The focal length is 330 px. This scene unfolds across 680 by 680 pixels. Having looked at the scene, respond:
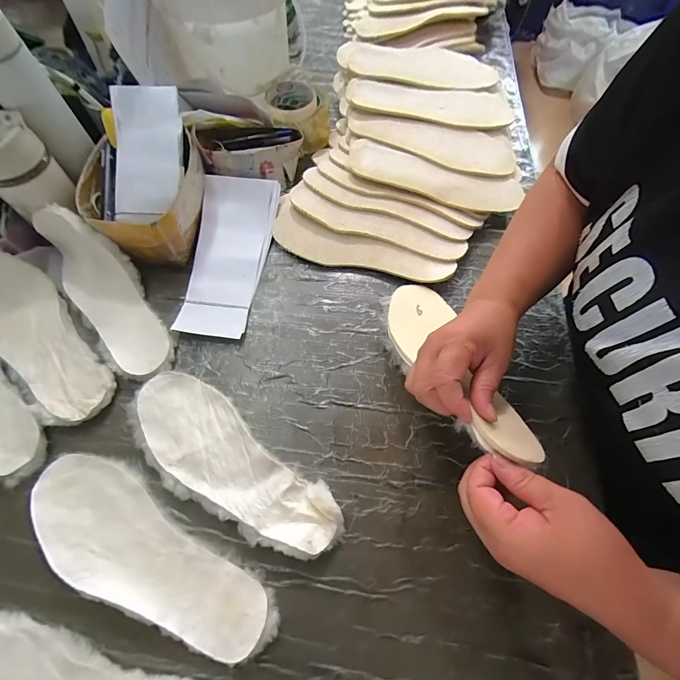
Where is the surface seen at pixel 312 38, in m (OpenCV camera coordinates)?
(-0.062, -0.669, 0.740)

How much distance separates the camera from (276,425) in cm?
39.6

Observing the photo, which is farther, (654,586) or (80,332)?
(80,332)

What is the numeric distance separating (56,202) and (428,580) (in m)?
0.631

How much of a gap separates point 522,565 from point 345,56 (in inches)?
28.80

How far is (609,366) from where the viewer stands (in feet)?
0.814

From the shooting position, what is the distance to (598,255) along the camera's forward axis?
0.852 ft

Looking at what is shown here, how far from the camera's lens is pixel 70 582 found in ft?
1.004

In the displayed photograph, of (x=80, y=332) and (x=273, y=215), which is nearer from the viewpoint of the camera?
(x=80, y=332)

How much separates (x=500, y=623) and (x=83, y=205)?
66.9 cm

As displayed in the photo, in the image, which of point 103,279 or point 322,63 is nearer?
point 103,279

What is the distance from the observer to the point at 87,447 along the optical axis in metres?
0.379

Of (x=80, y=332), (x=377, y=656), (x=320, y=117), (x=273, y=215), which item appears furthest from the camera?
(x=320, y=117)

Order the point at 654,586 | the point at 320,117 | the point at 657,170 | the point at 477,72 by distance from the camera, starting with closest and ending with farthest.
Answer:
the point at 654,586 < the point at 657,170 < the point at 320,117 < the point at 477,72

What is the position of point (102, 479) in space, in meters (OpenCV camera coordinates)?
(-0.249, 0.147, 0.350)

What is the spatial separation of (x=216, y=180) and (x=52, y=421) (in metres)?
0.380

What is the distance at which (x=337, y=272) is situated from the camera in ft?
1.613

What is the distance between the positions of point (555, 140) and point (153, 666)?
2.870 metres

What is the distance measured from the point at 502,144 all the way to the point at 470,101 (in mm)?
102

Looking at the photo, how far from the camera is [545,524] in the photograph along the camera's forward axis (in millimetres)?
219

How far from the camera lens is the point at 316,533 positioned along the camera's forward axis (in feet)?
1.081

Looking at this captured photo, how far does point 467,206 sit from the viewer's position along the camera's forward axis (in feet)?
1.630

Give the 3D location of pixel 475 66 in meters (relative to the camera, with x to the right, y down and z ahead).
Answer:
(0.265, -0.534, 0.652)
